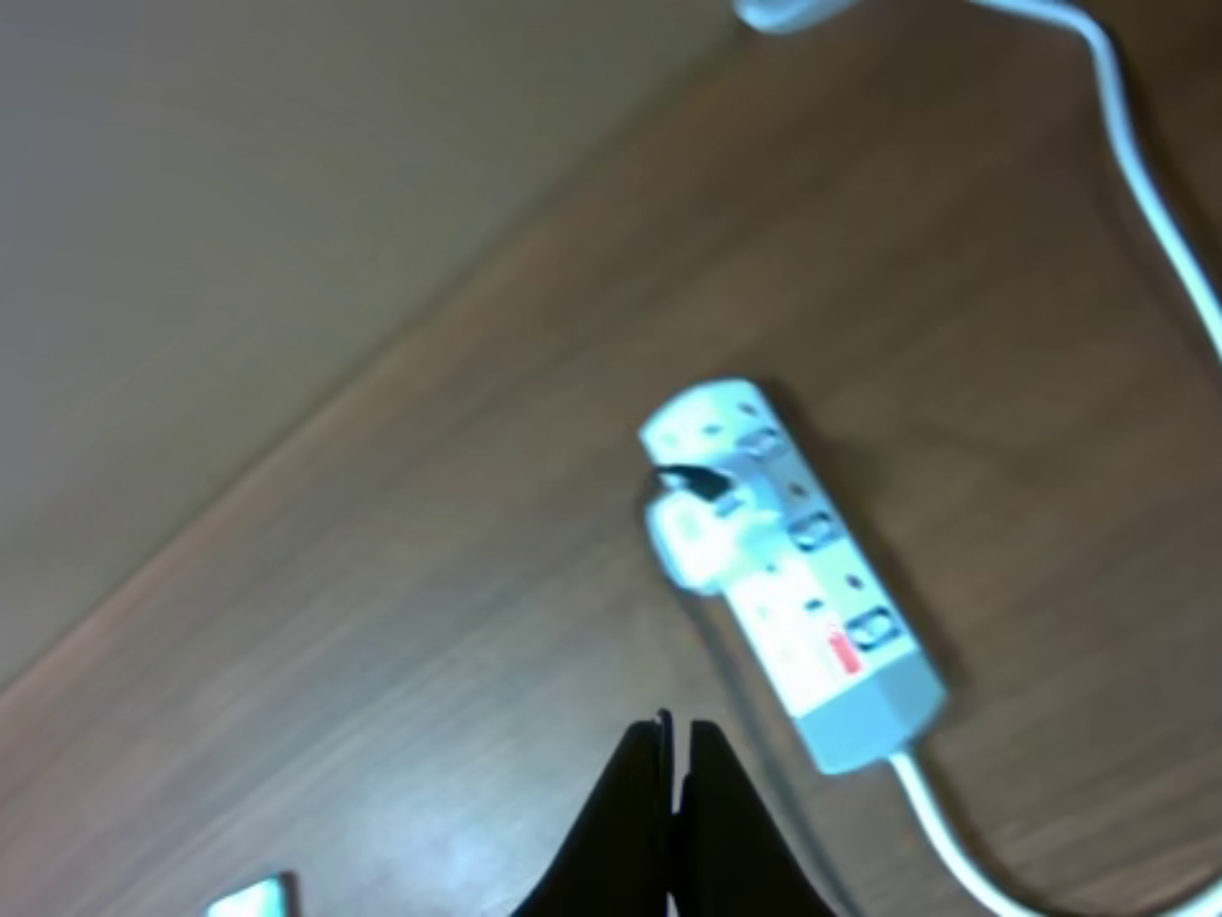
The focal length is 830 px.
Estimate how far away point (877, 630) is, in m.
0.37
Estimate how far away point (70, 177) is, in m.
0.42
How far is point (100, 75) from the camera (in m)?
0.39
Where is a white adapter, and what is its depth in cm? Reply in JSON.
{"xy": [749, 533], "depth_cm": 37.9}
